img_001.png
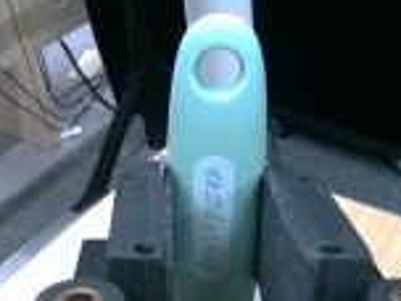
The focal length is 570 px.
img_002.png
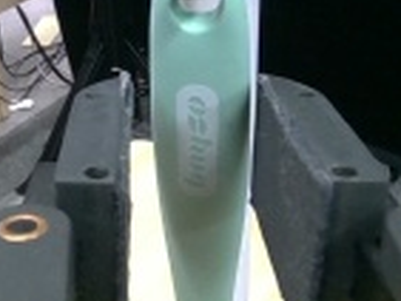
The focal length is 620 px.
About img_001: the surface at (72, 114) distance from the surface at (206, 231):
2.01 m
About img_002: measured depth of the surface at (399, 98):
1.49 m
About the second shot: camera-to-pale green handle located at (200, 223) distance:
0.12 m
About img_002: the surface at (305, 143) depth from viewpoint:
0.09 m
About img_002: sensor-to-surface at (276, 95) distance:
0.10 m
